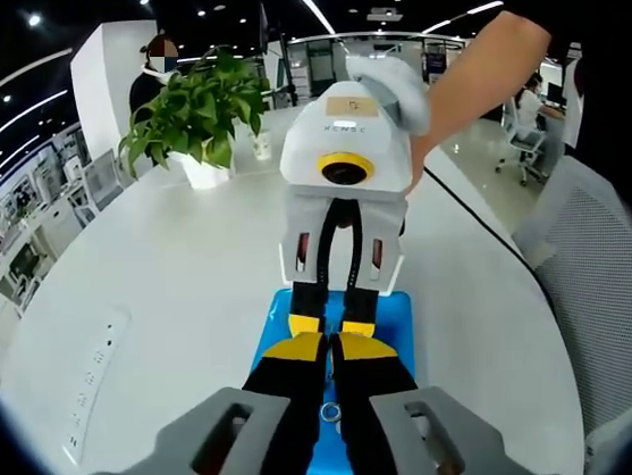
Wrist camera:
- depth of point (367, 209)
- Close to 16 cm.
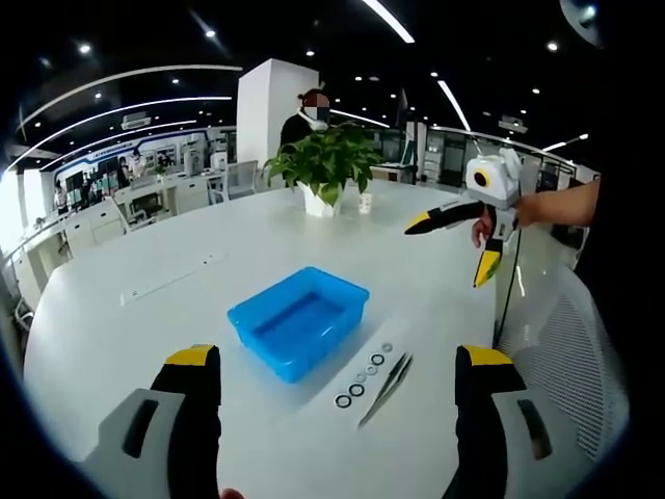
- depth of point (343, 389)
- Close to 22 cm.
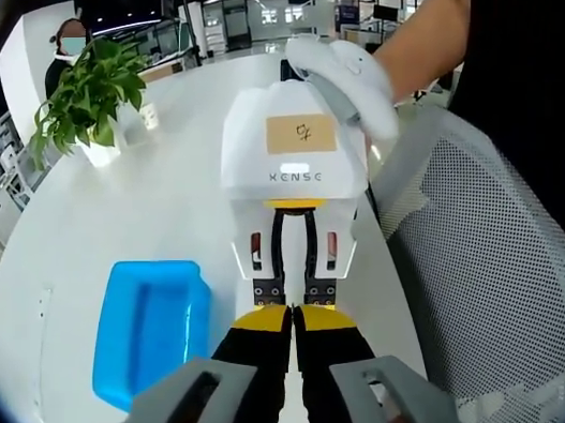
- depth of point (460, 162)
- Close to 19 cm.
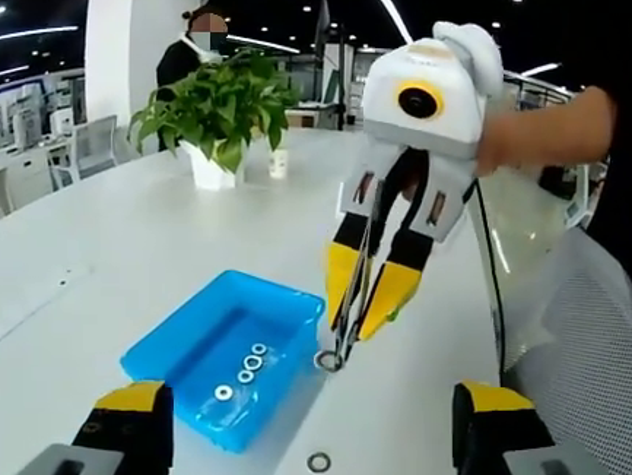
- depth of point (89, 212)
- Close to 60 cm.
